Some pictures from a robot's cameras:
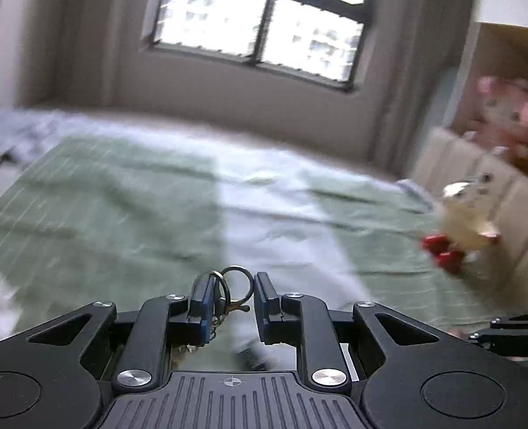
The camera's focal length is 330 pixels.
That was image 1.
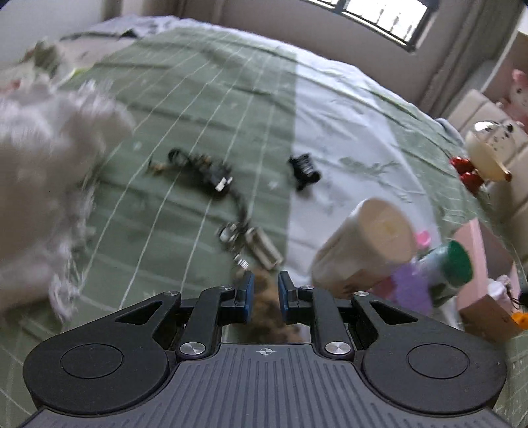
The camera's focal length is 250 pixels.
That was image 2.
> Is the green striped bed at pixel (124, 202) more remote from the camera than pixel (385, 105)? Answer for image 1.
no
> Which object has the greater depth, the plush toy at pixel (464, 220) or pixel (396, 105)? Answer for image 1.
pixel (396, 105)
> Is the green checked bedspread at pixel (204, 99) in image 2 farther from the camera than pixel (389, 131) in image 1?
no
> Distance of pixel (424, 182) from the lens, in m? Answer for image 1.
1.31
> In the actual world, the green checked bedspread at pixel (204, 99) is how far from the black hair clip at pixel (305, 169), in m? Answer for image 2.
0.24
